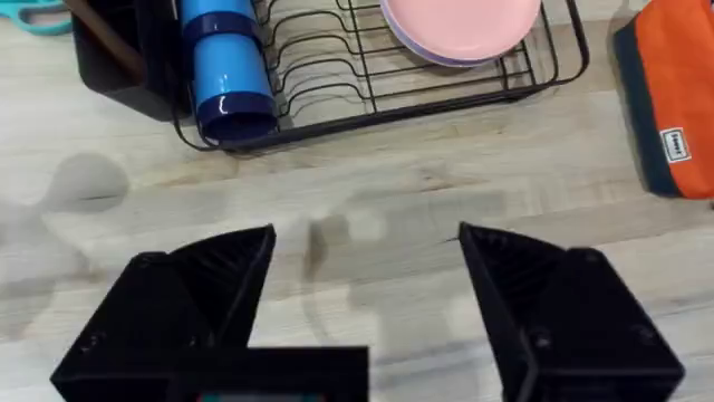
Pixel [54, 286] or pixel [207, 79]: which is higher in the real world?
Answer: pixel [207, 79]
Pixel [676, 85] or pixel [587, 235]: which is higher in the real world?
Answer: pixel [676, 85]
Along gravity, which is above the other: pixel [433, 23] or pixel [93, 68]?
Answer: pixel [93, 68]
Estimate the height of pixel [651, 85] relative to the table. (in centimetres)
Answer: 3.7
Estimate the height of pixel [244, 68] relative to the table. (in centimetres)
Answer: 8.5
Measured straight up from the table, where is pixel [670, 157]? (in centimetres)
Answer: 3.7
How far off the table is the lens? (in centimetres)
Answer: 45.6
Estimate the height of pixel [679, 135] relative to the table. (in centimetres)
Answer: 5.1
